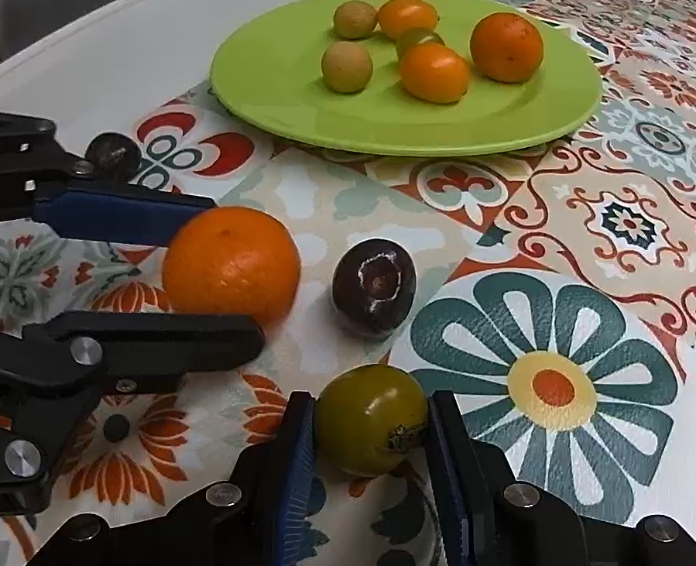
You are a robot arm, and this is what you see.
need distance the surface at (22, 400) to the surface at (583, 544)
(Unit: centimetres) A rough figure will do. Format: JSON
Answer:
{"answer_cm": 10}
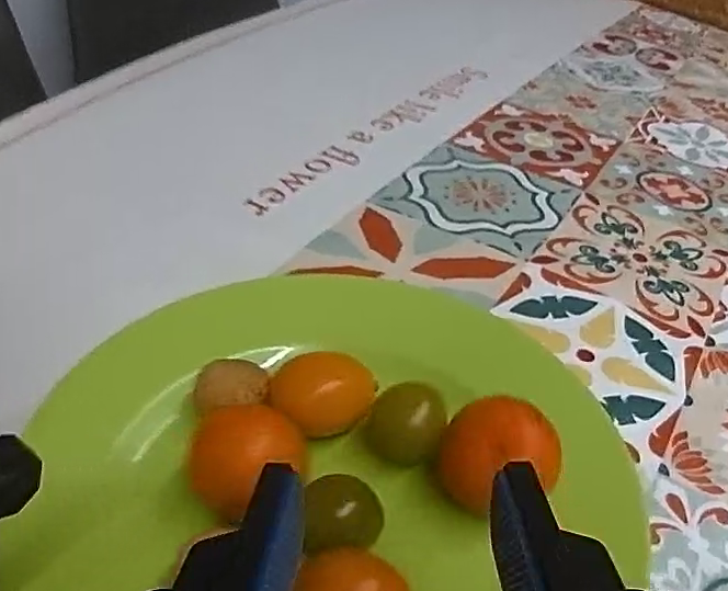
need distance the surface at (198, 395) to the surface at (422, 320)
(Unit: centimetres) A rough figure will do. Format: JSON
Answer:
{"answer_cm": 10}
